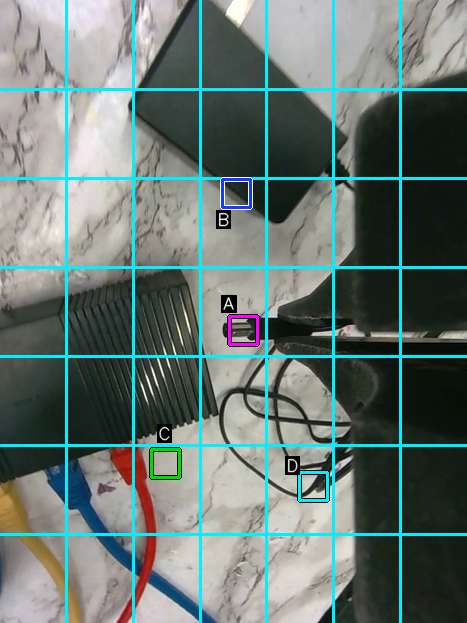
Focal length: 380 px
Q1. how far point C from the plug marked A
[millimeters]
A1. My estimate is 111 mm.

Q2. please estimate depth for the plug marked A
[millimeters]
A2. Approximately 138 mm.

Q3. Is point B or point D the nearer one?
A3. It's point B.

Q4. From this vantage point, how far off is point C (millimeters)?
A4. Around 207 mm.

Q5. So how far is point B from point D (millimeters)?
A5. About 191 mm, straight-line.

